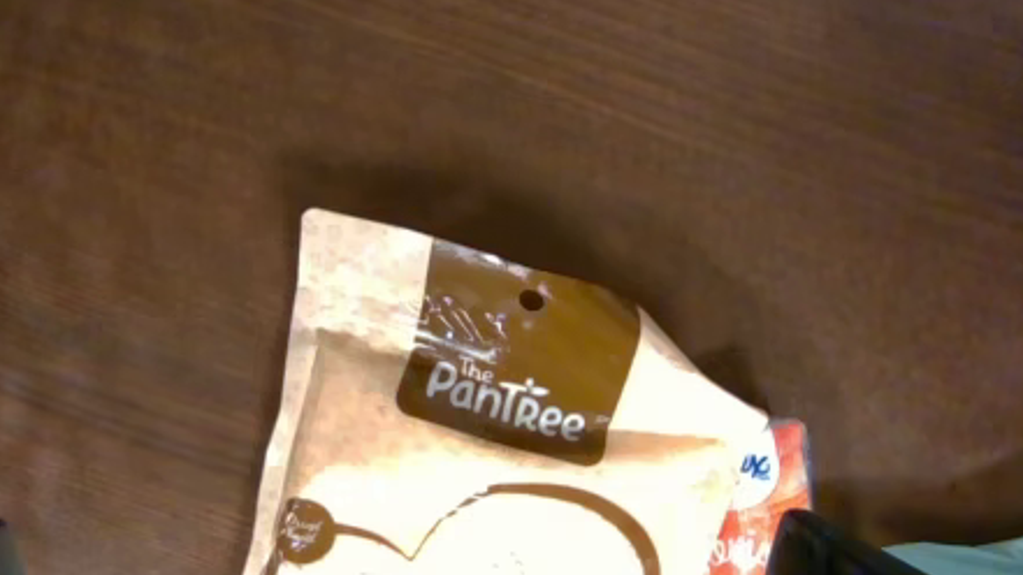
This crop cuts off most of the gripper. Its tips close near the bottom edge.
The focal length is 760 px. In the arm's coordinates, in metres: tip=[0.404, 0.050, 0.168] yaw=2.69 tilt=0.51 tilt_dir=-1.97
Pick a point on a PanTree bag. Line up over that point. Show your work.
PanTree bag: pixel (504, 453)
Where the gripper would land: (410, 415)
Gap right in the image ≈ 0.031 m
Gap up in the image ≈ -0.012 m
Image right, in the arm's axes = (cos(yaw), sin(yaw)) = (cos(2.69), sin(2.69)) = (-0.900, 0.436)
Image up, in the arm's axes = (-sin(yaw), cos(yaw)) = (-0.436, -0.900)
Move = gap right × image right + gap up × image up = 0.031 × (-0.900, 0.436) + (-0.012) × (-0.436, -0.900) = (-0.023, 0.024) m
New position = tip + move = (0.404, 0.050) + (-0.023, 0.024) = (0.381, 0.074) m
Distance to move = √((-0.023)² + 0.024²) = 0.033 m
Lined up before moving (within 0.02 m)? 0.033 ≥ 0.02, so no
